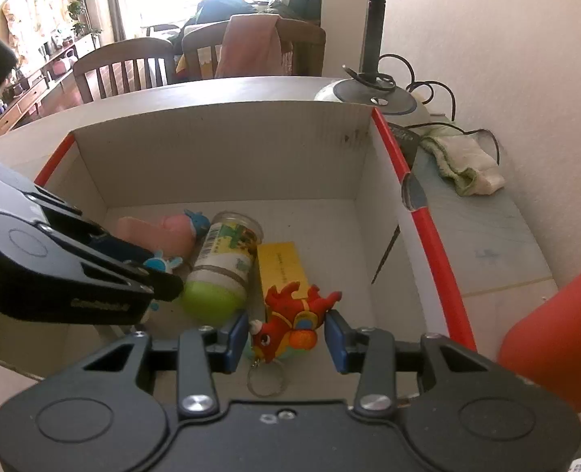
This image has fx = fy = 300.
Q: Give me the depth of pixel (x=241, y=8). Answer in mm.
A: That's 1664 mm.
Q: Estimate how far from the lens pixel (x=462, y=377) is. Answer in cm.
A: I'd say 5.9 cm.
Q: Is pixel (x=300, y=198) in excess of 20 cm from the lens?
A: yep
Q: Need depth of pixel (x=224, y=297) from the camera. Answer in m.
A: Close to 0.192 m.
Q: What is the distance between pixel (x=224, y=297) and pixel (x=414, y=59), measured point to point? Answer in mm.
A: ~719 mm
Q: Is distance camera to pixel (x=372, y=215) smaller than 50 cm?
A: yep
